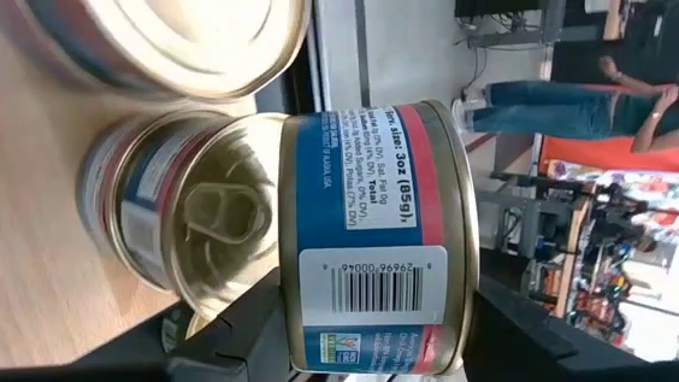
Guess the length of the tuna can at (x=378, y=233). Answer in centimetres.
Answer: Roughly 6.6cm at its longest.
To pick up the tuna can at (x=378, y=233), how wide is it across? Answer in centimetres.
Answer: About 4.3cm across.
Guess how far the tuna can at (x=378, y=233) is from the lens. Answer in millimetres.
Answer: I'd say 84mm.
